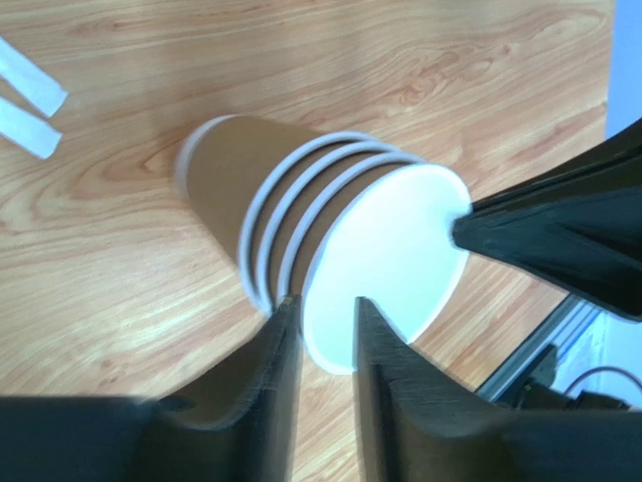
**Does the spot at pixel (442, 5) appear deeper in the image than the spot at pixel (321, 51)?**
Yep

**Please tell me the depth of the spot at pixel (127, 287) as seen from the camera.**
0.271 metres

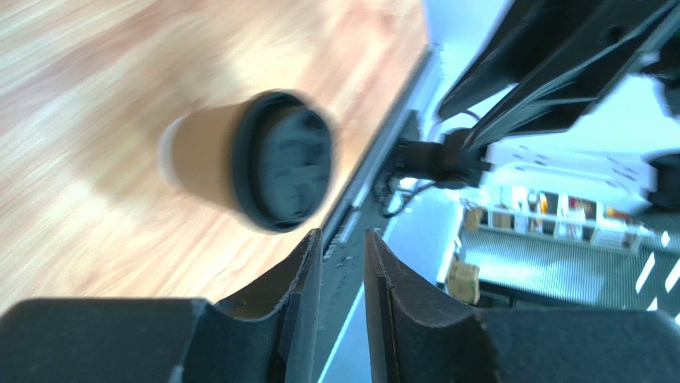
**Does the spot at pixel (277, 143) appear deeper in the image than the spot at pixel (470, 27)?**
Nope

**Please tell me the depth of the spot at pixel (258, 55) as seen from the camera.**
0.305 metres

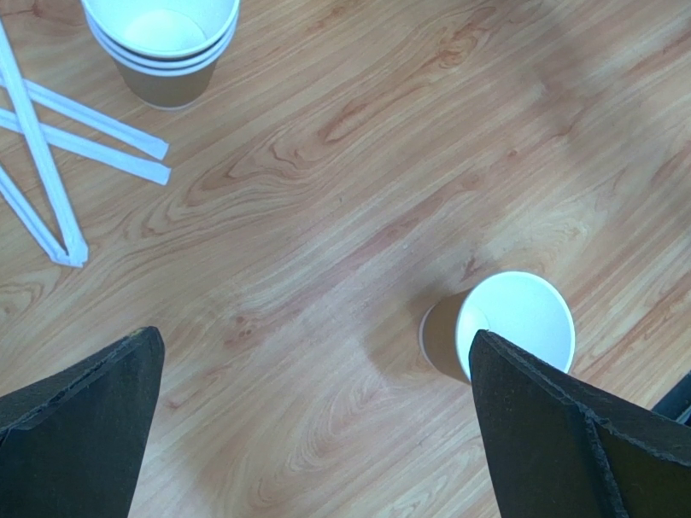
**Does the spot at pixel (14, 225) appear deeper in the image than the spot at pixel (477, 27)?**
Nope

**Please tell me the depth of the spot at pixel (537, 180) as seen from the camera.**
0.500 metres

